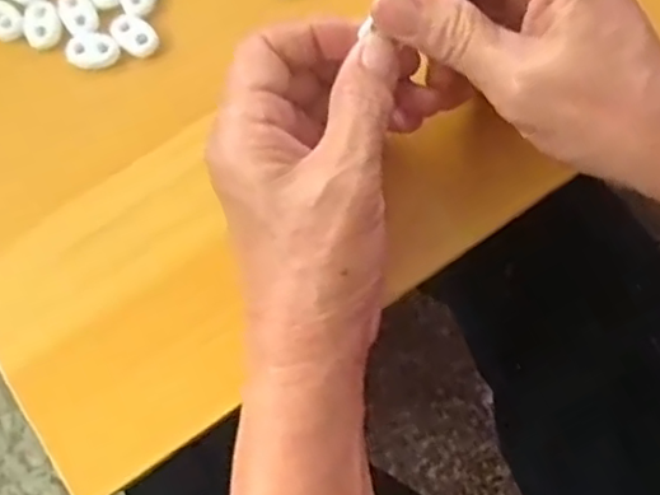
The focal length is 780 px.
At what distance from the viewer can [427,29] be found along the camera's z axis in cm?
28.2

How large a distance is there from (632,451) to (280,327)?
277mm

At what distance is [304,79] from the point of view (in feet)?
1.01

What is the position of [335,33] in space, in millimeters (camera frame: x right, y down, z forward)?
(2, -80, 292)

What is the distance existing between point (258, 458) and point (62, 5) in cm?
22.3

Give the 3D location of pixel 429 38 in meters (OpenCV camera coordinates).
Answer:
(0.036, -0.076, 0.282)

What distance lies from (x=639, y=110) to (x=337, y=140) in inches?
4.03

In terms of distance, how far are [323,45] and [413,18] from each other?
35 mm

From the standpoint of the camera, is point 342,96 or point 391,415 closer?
point 342,96

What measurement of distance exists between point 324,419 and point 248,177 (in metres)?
0.09

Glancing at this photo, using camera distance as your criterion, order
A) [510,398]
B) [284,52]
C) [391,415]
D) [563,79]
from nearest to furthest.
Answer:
[563,79] → [284,52] → [510,398] → [391,415]

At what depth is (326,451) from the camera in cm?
26.6

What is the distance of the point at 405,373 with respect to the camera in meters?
0.83

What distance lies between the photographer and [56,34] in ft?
1.17

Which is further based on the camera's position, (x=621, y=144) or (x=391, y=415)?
(x=391, y=415)

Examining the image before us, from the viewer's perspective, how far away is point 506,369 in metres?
0.48

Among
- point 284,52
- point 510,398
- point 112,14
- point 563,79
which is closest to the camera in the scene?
point 563,79

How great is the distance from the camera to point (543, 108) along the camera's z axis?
267 millimetres

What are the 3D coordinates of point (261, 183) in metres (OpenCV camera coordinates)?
(-0.023, -0.022, 0.270)

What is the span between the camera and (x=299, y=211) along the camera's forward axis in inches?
10.39

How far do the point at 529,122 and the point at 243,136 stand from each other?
0.328 feet

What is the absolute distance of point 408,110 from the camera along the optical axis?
308 millimetres

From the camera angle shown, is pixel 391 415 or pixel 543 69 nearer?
pixel 543 69
